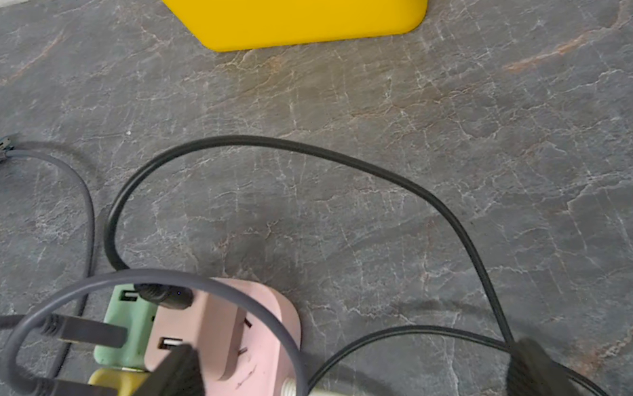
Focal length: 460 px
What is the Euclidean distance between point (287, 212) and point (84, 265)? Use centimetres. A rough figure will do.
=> 17
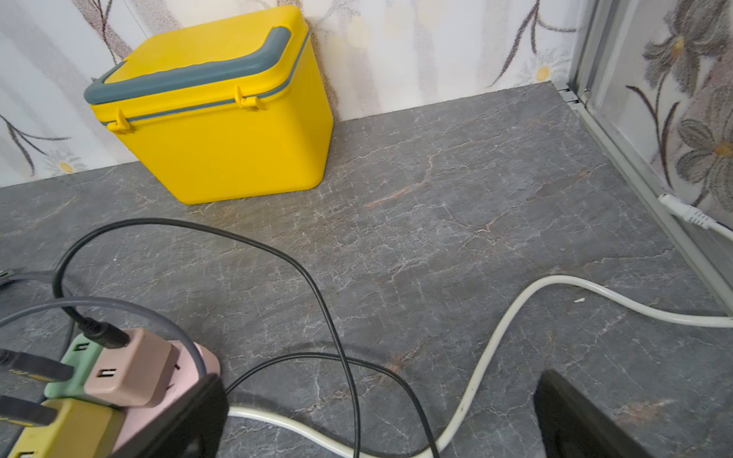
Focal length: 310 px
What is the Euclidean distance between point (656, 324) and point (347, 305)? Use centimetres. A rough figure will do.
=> 24
